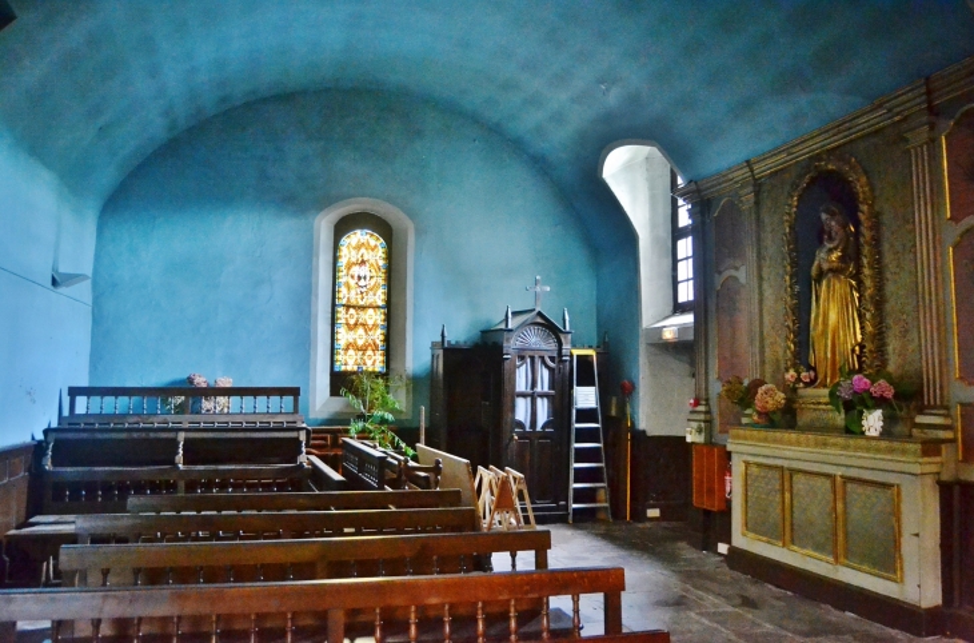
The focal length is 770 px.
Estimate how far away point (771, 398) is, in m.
5.984
